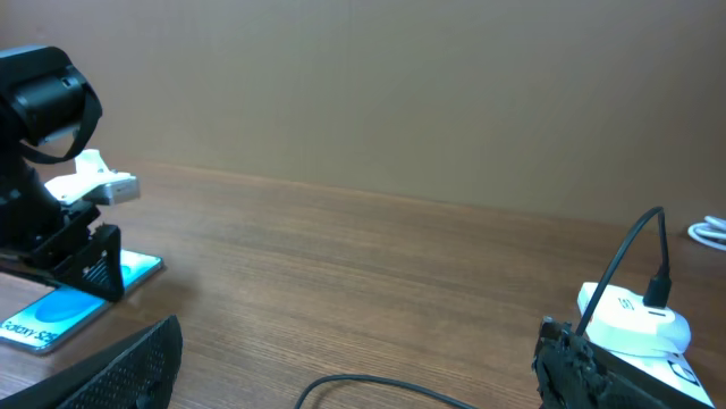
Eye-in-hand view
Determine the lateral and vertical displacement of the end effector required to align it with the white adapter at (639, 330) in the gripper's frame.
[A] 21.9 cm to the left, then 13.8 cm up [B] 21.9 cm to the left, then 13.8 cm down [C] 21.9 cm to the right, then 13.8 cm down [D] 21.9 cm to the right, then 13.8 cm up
C
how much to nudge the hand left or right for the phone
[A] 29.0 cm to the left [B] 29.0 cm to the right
A
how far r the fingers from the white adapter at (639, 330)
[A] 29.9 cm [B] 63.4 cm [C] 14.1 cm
A
